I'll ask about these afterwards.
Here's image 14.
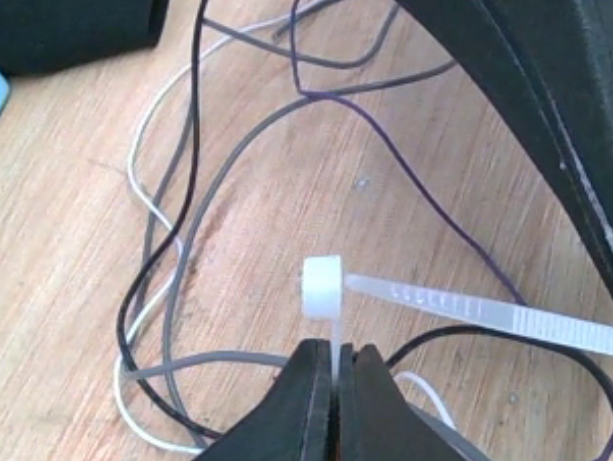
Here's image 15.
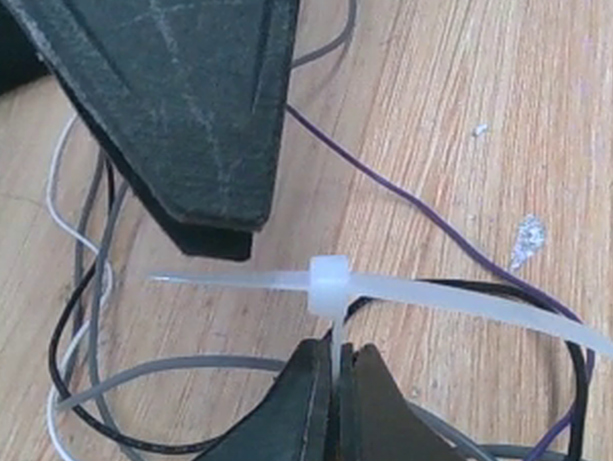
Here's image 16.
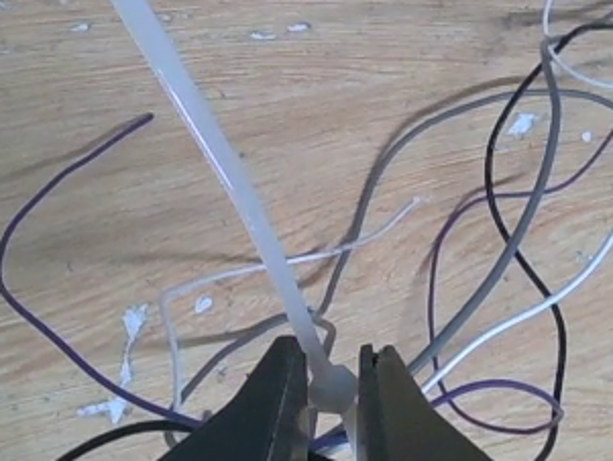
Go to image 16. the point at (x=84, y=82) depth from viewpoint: 27.4 centimetres.
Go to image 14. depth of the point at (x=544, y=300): 24.1 centimetres.
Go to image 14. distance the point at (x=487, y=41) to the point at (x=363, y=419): 7.2 centimetres.
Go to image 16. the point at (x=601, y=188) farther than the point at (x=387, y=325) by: 5.0 centimetres.
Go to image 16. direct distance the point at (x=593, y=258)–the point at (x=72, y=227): 22.0 centimetres.
